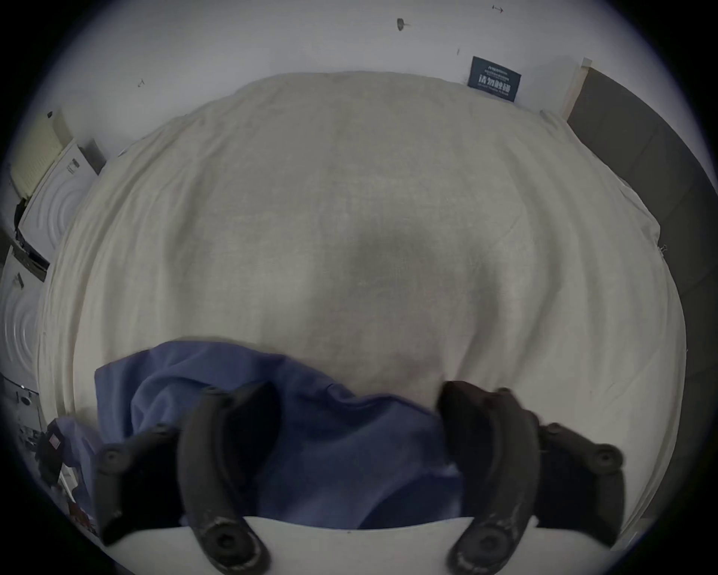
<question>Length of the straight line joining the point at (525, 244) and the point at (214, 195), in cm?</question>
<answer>I get 25.7cm.</answer>
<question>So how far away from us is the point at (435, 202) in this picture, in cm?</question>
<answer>The point at (435, 202) sits about 13.7cm away.</answer>
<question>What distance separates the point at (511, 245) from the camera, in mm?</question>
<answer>The camera is 121mm from the point at (511, 245).</answer>
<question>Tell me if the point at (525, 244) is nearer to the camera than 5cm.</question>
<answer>nope</answer>
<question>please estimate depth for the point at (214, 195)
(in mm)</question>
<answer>It's 151mm away.</answer>
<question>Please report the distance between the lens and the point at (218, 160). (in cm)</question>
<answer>Around 17.9cm.</answer>
